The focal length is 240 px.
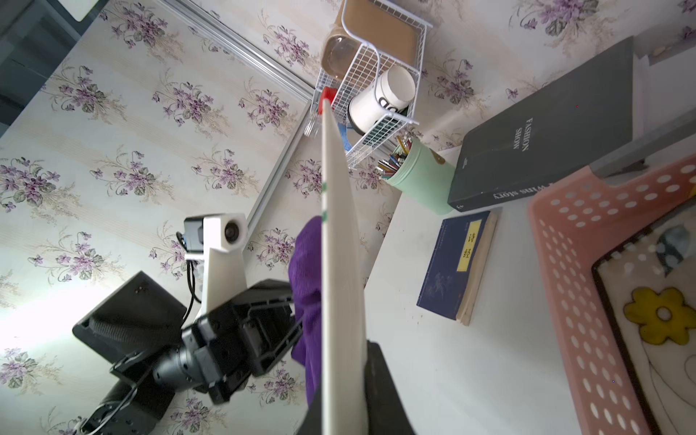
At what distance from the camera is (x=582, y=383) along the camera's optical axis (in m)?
0.191

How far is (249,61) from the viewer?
28.34 inches

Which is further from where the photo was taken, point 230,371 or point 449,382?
point 449,382

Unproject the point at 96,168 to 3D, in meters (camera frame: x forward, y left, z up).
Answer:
(0.598, 0.624, 0.109)

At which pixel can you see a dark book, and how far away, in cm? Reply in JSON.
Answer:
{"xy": [546, 150], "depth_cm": 35.2}

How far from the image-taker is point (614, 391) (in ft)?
0.668

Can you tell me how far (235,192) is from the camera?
70.6 centimetres

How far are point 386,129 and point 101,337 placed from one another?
45.5cm

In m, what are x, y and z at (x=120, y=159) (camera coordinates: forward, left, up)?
(0.616, 0.583, 0.133)

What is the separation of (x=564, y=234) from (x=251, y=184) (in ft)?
2.313

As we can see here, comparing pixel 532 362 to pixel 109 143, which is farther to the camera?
pixel 109 143

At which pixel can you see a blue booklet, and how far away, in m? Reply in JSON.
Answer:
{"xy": [457, 263], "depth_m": 0.451}

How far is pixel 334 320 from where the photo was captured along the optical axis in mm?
66

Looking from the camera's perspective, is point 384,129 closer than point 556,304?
No

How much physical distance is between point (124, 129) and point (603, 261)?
96.0 centimetres

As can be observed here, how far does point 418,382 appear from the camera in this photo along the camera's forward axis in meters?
0.423

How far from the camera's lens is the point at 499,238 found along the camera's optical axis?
40.6 cm

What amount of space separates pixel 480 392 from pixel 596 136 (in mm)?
336

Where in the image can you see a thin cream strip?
[340, 263]

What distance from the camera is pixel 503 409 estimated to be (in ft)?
0.961
